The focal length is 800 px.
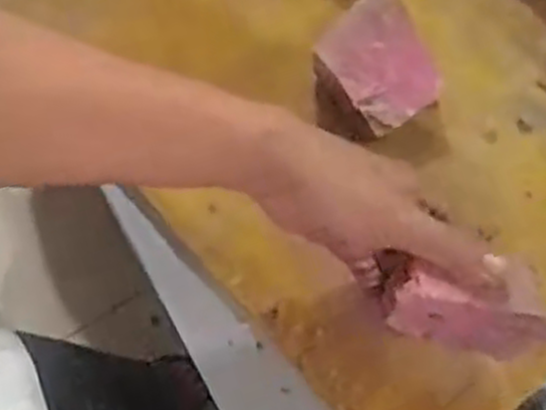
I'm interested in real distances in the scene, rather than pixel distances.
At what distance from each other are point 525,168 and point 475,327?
0.144 meters

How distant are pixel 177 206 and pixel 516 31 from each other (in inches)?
10.13

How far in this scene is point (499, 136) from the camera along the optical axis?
1.680 ft

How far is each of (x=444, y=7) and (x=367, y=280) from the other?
0.673ft

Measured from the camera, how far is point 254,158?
1.282 ft

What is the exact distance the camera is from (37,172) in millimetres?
376

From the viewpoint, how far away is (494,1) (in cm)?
54.0

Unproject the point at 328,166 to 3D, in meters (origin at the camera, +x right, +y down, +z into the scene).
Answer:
(0.027, -0.019, 0.386)

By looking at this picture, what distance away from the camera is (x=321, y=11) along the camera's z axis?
54.5 centimetres

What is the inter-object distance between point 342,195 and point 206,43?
210mm

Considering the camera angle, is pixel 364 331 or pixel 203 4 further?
pixel 203 4

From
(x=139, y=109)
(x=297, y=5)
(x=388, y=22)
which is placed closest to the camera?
(x=139, y=109)

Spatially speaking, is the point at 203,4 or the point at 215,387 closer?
the point at 215,387

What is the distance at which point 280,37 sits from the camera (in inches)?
21.46

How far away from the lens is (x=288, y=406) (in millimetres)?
493

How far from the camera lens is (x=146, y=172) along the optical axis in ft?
1.288

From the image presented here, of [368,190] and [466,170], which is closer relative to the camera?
[368,190]

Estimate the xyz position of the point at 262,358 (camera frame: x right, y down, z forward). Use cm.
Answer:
(-0.6, 9.4, 50.6)

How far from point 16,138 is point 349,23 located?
22.5 centimetres

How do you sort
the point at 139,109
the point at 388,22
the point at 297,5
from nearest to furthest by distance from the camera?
the point at 139,109 → the point at 388,22 → the point at 297,5

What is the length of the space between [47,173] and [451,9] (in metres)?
0.303

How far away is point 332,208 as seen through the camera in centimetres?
39.6

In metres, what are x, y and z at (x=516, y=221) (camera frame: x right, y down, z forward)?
(0.151, 0.010, 0.493)
